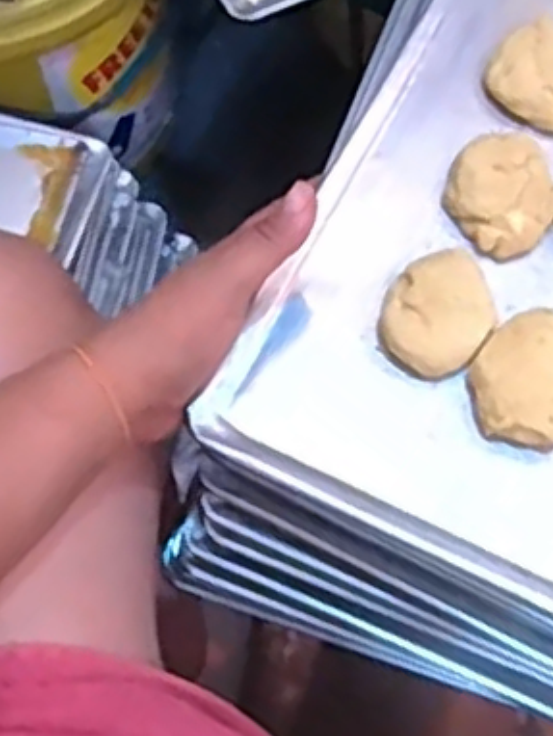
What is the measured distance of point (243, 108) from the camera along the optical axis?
109.3cm

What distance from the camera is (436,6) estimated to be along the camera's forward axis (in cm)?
55.4

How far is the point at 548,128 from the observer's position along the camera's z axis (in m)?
0.524

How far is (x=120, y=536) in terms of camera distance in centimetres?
50.3

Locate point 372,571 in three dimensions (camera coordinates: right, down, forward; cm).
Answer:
(4.5, 9.3, 49.7)

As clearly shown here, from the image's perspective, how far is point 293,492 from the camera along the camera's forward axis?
47.8 centimetres

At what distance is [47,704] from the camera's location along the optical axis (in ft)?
1.447

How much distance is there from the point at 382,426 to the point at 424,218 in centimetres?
10.7

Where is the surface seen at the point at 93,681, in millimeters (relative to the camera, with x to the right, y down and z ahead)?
(-76, 131, 465)

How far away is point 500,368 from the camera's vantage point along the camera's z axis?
45.9cm

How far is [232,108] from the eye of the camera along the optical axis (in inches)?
43.02

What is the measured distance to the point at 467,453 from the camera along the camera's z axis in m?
0.461

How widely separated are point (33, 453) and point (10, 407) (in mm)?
20

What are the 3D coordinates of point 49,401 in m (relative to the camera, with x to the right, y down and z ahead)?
(-0.088, 0.013, 0.424)

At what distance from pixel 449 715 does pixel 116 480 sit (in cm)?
46.5

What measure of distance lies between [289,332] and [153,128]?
22.03 inches

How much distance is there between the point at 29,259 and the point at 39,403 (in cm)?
12.2

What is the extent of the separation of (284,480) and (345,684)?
441 mm
